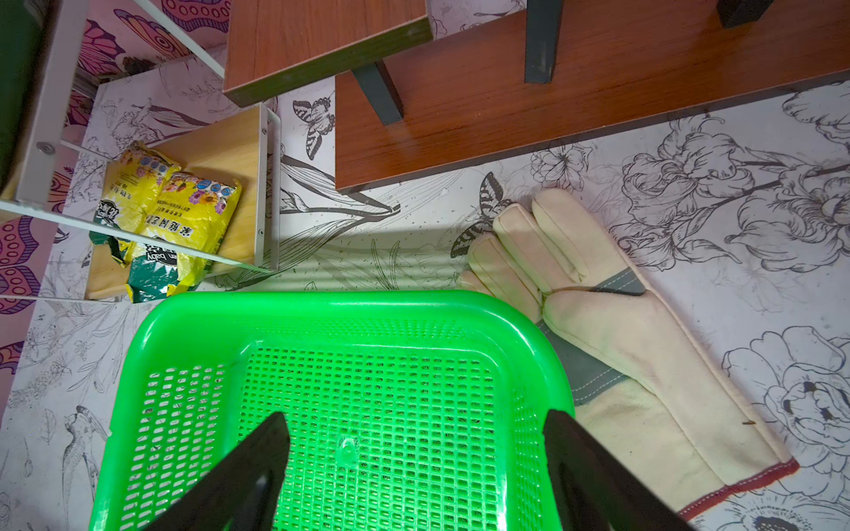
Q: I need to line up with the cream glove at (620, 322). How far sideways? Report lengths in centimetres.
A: 15.6 centimetres right
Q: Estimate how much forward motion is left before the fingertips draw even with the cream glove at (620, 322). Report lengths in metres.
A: 0.126 metres
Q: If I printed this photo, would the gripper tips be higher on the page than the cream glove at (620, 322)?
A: no
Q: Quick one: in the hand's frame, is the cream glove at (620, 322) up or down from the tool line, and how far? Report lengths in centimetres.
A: 5.7 centimetres down
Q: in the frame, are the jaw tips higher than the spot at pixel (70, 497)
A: yes
